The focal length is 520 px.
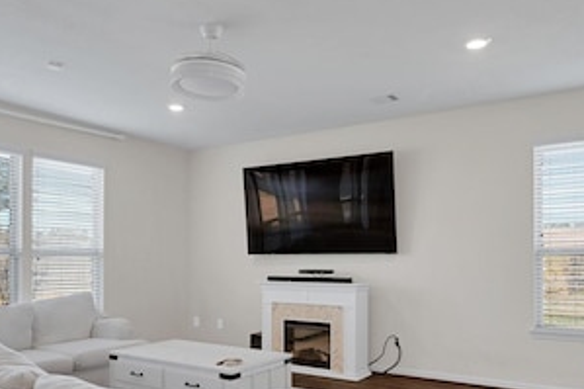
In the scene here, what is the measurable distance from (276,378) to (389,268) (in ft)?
7.19

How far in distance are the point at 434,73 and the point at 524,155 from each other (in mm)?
1314

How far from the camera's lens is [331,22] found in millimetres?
3239

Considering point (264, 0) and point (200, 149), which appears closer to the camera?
point (264, 0)

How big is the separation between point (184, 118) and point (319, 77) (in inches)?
66.9

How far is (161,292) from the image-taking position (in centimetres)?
627

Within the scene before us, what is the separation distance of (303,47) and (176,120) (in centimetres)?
216

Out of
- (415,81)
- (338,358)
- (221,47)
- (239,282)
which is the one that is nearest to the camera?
(221,47)

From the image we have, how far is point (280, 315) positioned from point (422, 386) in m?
1.67

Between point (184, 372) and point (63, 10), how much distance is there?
2.34 meters

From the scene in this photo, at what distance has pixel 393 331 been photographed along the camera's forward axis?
5.28 meters

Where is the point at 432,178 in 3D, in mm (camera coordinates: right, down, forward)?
(1363, -119, 5230)

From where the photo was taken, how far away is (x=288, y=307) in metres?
5.56

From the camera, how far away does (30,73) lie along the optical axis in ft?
13.0

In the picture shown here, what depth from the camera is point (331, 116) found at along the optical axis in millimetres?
5330

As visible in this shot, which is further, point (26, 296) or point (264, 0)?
point (26, 296)

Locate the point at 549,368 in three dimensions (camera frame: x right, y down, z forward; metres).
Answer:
(2.23, 1.54, 4.51)

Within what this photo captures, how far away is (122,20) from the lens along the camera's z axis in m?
3.13

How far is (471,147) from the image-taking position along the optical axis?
5073 mm

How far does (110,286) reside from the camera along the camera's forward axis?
5.62 m

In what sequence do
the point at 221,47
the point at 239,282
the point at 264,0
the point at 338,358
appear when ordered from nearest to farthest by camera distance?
1. the point at 264,0
2. the point at 221,47
3. the point at 338,358
4. the point at 239,282

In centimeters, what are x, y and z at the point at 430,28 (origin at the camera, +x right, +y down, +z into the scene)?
(83, -99, 336)
